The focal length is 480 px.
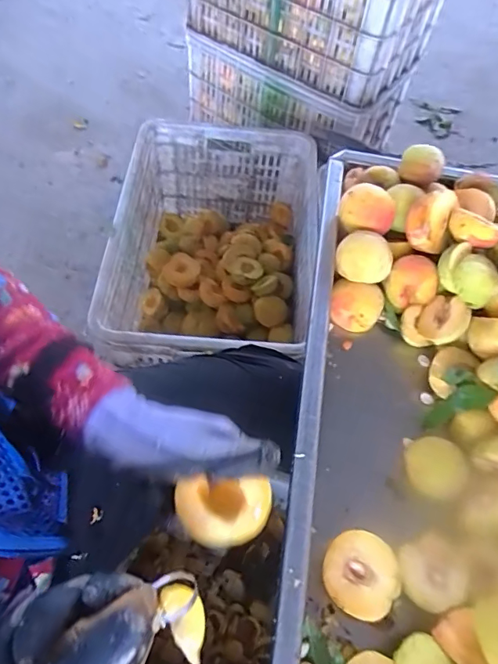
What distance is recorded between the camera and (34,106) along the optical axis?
1.370m

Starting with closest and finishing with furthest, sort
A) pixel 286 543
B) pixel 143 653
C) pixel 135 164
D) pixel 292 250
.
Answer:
pixel 143 653 → pixel 286 543 → pixel 135 164 → pixel 292 250

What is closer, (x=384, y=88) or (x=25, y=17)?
(x=384, y=88)

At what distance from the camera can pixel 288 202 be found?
1.105 meters

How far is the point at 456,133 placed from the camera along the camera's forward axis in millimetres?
1469

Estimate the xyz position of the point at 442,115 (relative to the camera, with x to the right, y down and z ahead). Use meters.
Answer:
(0.609, -0.681, 1.495)

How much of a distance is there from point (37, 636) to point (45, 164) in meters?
1.246

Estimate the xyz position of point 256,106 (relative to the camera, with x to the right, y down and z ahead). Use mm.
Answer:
(18, -559, 1181)

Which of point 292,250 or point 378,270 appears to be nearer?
point 378,270

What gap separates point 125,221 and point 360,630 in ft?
2.277

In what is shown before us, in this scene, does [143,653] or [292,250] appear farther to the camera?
[292,250]

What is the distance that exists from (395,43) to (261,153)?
0.335 meters

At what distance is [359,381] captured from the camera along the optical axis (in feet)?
1.864

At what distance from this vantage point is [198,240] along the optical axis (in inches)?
40.43

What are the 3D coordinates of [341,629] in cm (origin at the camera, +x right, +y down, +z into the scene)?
(8.3, 26.7, 42.6)

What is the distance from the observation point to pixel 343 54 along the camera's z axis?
3.199 feet

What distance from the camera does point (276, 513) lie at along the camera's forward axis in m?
0.691

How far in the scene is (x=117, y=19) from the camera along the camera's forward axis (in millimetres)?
1627

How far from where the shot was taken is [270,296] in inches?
36.10

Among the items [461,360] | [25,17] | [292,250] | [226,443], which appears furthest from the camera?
[25,17]

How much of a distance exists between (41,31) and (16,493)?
171.9 cm

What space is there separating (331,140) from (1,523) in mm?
935

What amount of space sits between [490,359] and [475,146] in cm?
119.5
